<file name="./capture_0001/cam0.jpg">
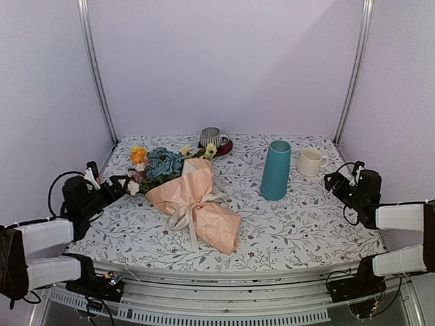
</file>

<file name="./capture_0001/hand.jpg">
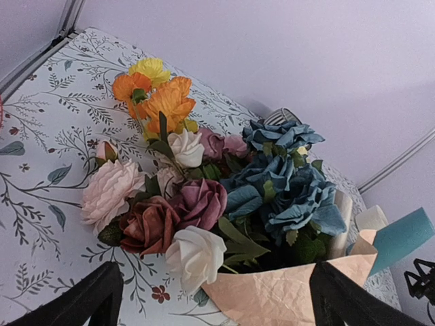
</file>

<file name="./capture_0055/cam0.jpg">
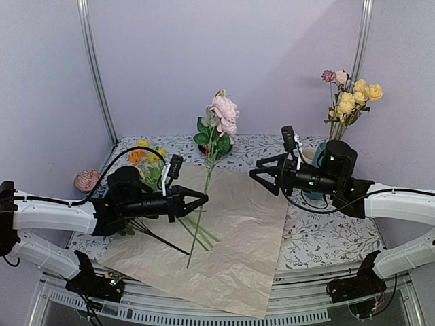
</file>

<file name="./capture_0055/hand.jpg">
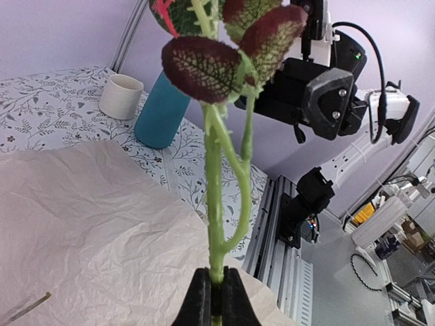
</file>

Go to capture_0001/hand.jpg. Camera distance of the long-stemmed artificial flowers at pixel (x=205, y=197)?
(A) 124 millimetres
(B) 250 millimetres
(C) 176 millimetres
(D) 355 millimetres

C

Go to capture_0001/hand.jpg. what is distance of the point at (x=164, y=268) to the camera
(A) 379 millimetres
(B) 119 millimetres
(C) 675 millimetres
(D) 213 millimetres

D

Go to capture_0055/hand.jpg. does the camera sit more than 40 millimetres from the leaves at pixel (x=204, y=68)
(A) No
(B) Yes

B

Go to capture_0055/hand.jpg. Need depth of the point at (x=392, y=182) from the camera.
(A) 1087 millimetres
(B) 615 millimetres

B

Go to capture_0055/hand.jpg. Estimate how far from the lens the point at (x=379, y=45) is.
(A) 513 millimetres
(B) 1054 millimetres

A

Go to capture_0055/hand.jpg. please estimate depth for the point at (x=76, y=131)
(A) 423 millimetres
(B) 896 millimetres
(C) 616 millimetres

A

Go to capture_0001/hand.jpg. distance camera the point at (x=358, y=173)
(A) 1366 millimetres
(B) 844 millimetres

B

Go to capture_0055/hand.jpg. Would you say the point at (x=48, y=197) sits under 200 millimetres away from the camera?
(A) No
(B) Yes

A

